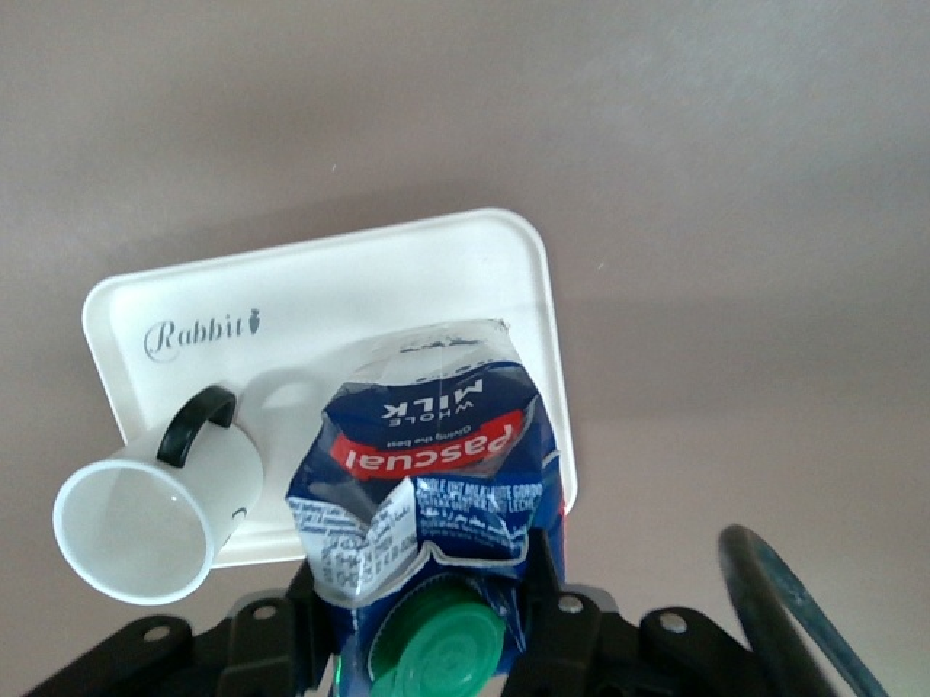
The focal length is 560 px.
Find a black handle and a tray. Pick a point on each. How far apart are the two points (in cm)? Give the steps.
Black handle: pixel (211, 405), depth ~ 33.6 cm
Tray: pixel (272, 323), depth ~ 36.9 cm
Offset across the image ~ 5.7 cm
Depth offset = 36.9 - 33.6 = 3.3 cm
Total distance = sqrt(offset across the image**2 + depth offset**2) = sqrt(5.7**2 + 3.3**2) = 6.6 cm
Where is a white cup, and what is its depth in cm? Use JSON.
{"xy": [143, 519], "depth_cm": 37.5}
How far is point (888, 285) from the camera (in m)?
0.34
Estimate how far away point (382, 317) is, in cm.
36.2
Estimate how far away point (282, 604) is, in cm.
11.7
